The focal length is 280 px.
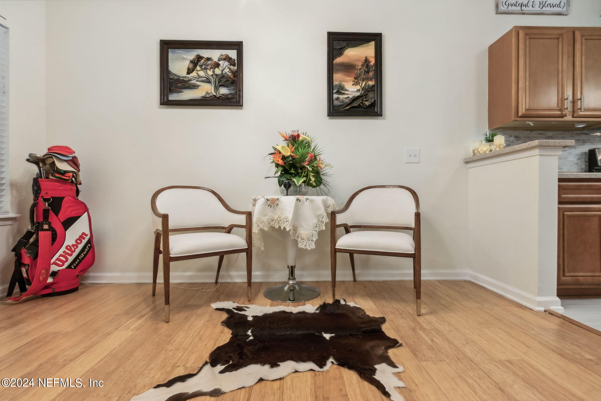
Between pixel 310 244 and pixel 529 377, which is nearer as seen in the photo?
pixel 529 377

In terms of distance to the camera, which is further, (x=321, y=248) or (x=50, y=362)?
(x=321, y=248)

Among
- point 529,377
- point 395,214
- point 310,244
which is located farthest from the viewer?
point 395,214

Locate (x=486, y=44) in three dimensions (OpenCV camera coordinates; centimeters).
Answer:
(178, -149, 264)

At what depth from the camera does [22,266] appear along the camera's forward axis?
6.59 ft

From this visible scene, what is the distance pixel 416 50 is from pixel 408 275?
2.12 m

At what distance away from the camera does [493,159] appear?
2279 mm

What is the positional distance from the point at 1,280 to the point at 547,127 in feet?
15.9

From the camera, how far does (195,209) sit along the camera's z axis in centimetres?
231

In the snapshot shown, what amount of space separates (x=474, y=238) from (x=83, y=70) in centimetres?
391

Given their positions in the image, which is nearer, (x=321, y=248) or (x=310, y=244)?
(x=310, y=244)

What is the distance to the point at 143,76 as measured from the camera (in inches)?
100

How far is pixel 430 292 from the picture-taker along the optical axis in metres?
2.26

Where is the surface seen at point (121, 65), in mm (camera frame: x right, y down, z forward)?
(-1637, -1232, 2539)

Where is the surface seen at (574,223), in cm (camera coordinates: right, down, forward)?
(201, 17, 204)

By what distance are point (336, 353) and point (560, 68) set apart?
2.93 metres

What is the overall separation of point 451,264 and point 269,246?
1.73 m

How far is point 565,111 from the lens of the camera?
2383mm

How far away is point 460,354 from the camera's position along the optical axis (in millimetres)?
1316

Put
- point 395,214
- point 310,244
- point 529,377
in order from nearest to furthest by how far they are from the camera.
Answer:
1. point 529,377
2. point 310,244
3. point 395,214

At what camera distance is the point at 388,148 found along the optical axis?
262 centimetres

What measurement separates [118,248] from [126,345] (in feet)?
4.64

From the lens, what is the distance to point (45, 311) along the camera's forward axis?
1838mm
